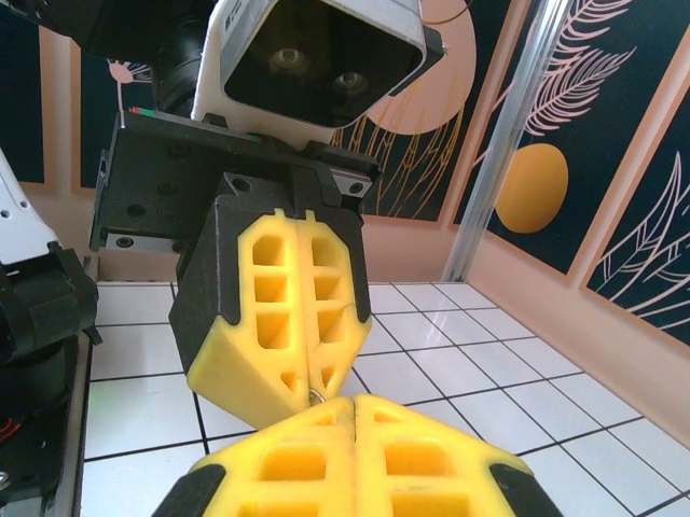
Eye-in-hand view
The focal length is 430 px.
1. From the camera, how far is point x=134, y=416?
A. 61 cm
B. 40 cm
C. 91 cm
B.
2. Estimate how far from the lens point x=128, y=19 is.
A. 19 cm
B. 89 cm
C. 194 cm
D. 41 cm
A.
3. How far is point x=134, y=416 to point x=73, y=83?
A. 67 cm
B. 43 cm
B.
4. Need to know if point x=73, y=83 is further from the camera than point x=598, y=362.
A. Yes
B. No
B.
5. Give an estimate of the distance between point x=128, y=19 and point x=126, y=303.
A. 45 cm
B. 182 cm
C. 91 cm
D. 23 cm
A.
